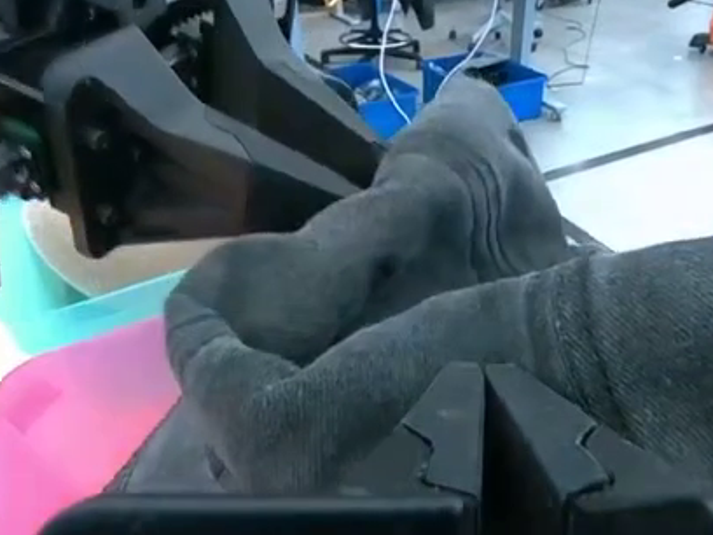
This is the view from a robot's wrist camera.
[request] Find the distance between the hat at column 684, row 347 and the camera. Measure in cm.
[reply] The hat at column 684, row 347 appears at a camera distance of 9.0 centimeters.
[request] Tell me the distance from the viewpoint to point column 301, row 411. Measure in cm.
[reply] Along the camera's viewing axis, point column 301, row 411 is 10.2 centimeters out.
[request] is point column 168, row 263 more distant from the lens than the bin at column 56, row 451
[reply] yes
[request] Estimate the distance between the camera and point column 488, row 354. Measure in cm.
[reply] From where the picture was taken, point column 488, row 354 is about 10.2 centimeters away.
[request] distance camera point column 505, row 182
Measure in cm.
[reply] As far as I can tell, point column 505, row 182 is 13.7 centimeters from the camera.
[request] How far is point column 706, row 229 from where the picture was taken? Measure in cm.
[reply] The camera's distance to point column 706, row 229 comes out to 172.4 centimeters.
